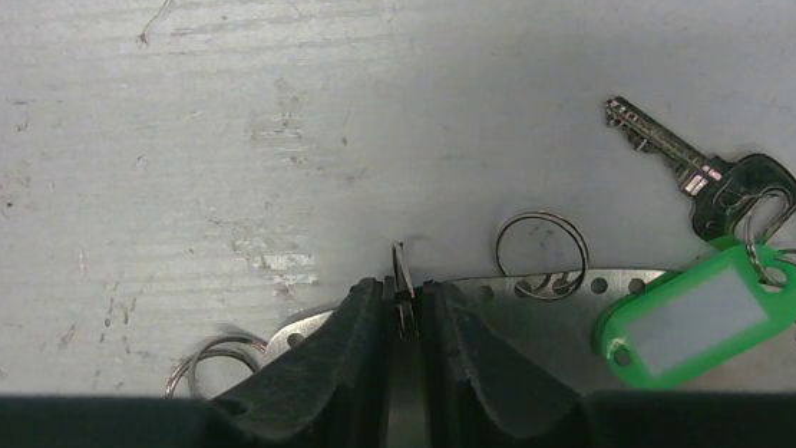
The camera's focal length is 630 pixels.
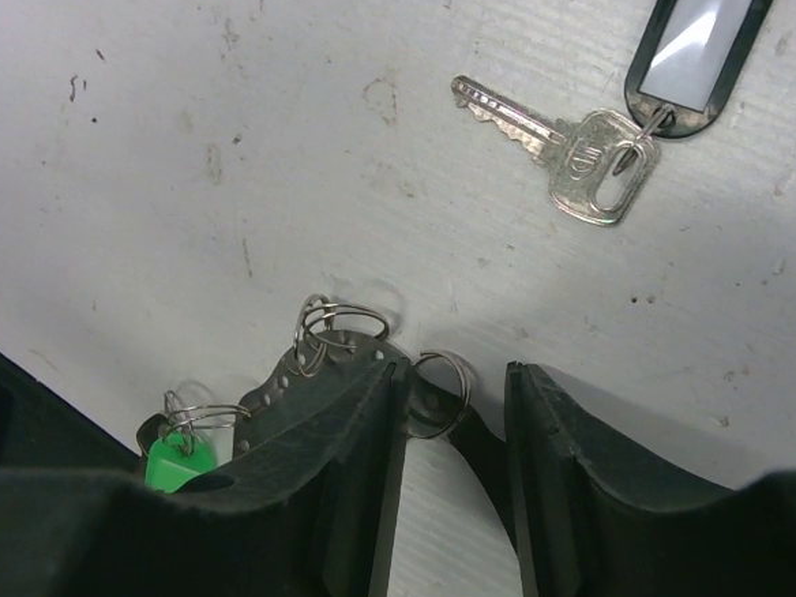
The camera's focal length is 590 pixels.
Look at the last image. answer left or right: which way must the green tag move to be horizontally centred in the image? right
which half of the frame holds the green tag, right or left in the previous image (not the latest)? right
